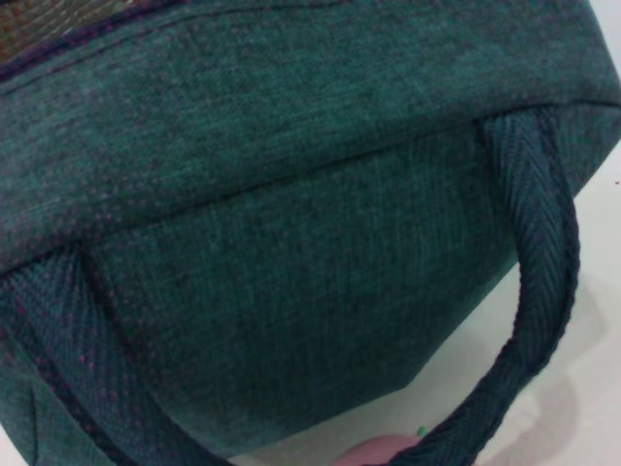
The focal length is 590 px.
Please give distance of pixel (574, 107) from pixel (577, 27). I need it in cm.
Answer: I get 2.1 centimeters.
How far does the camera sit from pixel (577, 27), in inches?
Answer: That's 6.0 inches.
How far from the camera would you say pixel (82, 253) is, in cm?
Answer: It's roughly 11.9 centimeters from the lens.
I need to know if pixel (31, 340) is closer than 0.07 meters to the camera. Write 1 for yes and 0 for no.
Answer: 0
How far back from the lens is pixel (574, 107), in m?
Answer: The depth is 0.151 meters.
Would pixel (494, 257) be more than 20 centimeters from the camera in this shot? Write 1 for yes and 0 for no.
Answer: 0
